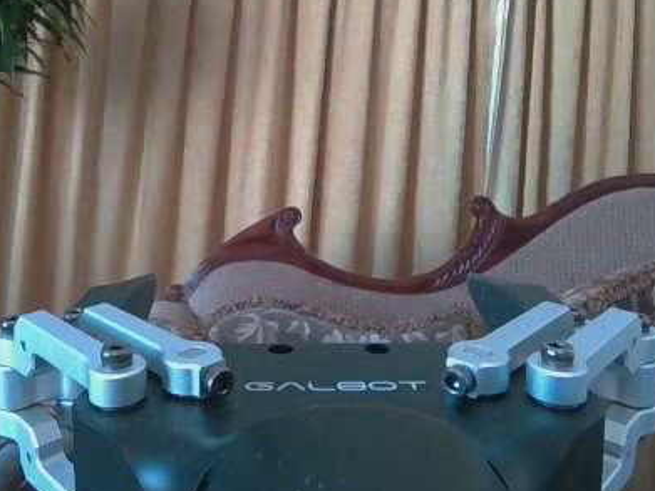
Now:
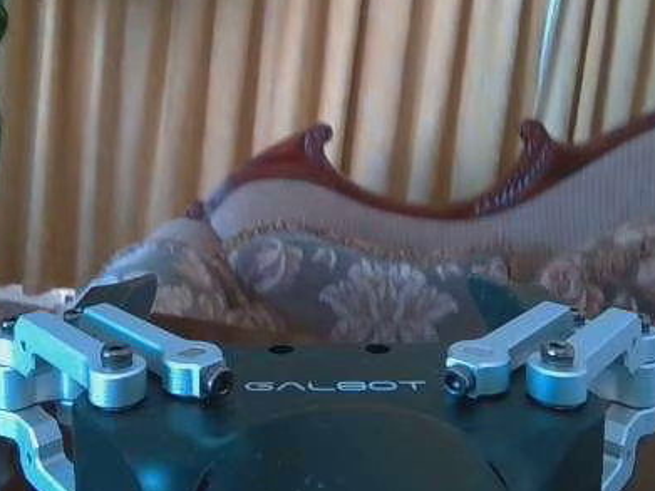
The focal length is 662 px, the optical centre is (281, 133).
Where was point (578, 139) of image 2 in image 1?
[526, 215]
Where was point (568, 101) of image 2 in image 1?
[514, 183]
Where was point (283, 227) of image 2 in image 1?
[259, 302]
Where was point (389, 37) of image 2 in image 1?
[349, 129]
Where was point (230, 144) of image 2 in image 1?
[203, 232]
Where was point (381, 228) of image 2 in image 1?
[349, 303]
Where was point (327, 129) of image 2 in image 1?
[296, 212]
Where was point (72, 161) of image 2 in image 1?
[49, 254]
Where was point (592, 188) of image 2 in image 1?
[539, 258]
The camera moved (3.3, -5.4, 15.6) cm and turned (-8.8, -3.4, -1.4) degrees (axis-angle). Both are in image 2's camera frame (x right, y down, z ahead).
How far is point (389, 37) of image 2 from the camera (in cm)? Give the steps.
In image 1: (349, 129)
Lens distortion: small
With the camera's turn undone = (349, 129) rotated by (8.8, 3.4, 1.4) degrees = (392, 28)
Disparity in y = 28 − 37 = -9 px, too small to triangulate
Depth ≈ 226.0 cm
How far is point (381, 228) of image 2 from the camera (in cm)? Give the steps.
In image 1: (349, 303)
Lens distortion: small
With the camera's turn undone = (349, 303) rotated by (8.8, 3.4, 1.4) degrees = (384, 201)
Disparity in y = 201 − 228 = -27 px
Pixels from centre = 201 − 133 = 68 px
Depth = (focal length × move down − pixels from centre × move ahead) ÷ disparity = (662 × (-5.4) − 68 × 15.6) ÷ (-27) = (-3574.8 − 1060.8) ÷ (-27) = -4635.6 ÷ (-27) = 171.7 cm
